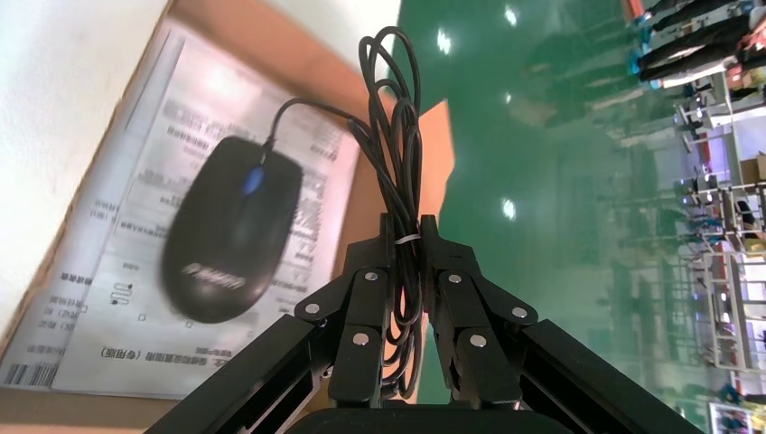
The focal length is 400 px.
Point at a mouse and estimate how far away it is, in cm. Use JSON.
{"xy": [232, 221], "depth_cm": 24.5}
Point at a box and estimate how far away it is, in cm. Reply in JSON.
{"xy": [243, 26], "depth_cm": 24.2}
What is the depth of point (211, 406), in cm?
7.2
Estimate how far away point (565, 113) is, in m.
2.24
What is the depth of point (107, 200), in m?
0.20
